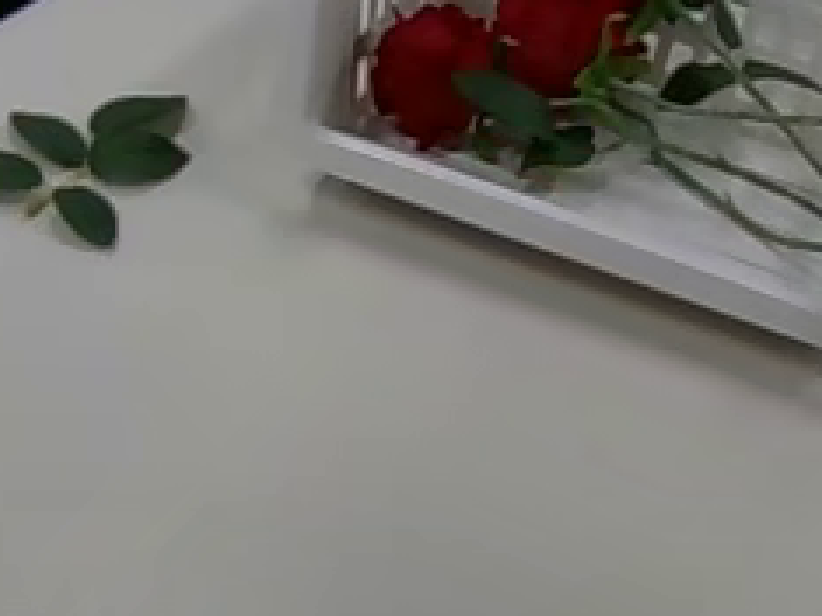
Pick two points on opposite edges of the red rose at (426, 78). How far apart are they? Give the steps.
Real span: about 7.5 cm
Opposite edges: (409, 135), (449, 4)
Apparent span = sqrt((449 - 409)^2 + (135 - 4)^2) = 137 px
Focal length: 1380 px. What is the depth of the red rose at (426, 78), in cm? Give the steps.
Depth = focal length * real span / apparent span = 1380 * 7.5 / 137 = 75.5 cm
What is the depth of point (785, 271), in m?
0.794
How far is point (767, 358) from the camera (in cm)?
74.3
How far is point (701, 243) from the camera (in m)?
0.796
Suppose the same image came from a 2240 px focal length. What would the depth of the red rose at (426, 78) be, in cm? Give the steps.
Depth = focal length * real span / apparent span = 2240 * 7.5 / 137 = 122.6 cm
